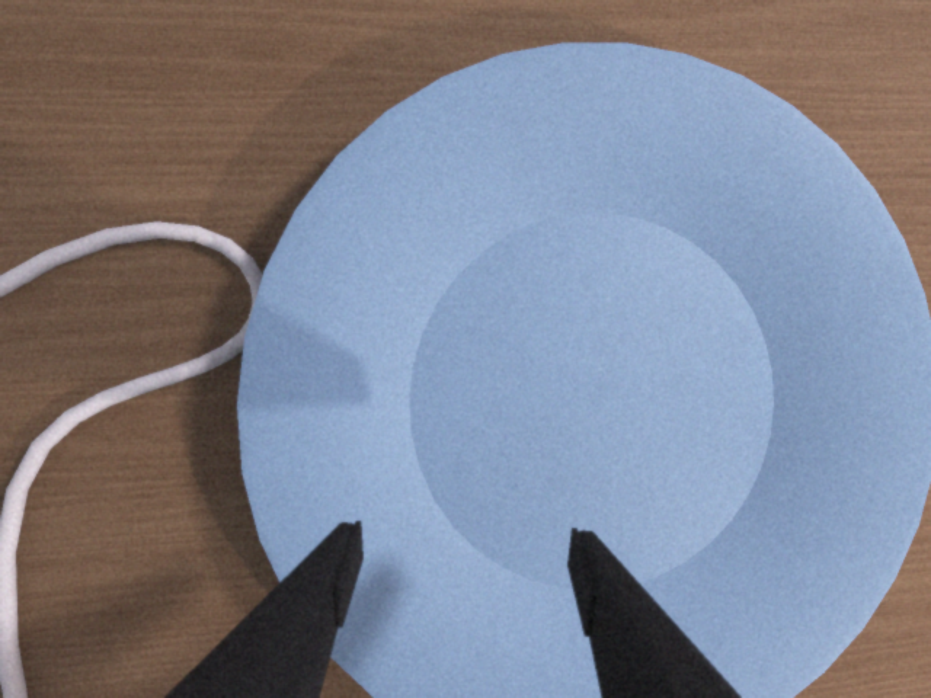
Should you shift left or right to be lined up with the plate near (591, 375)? With the gripper as reference, the plate near (591, 375) sits to the right.
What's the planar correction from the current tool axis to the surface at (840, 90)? For the TCP to aim directly at the surface at (840, 90), the required in-plane correction is 0.126 meters right and 0.105 meters up.
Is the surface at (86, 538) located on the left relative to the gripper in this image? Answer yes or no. yes
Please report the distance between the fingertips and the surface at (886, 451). Distance from the fingertips to the surface at (886, 451): 0.139 meters.
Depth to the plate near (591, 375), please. In camera coordinates, the plate near (591, 375) has a depth of 0.146 meters.
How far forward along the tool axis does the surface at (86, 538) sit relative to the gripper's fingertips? Depth-wise, along the approach, the surface at (86, 538) lies in front of the fingers by 0.025 meters.
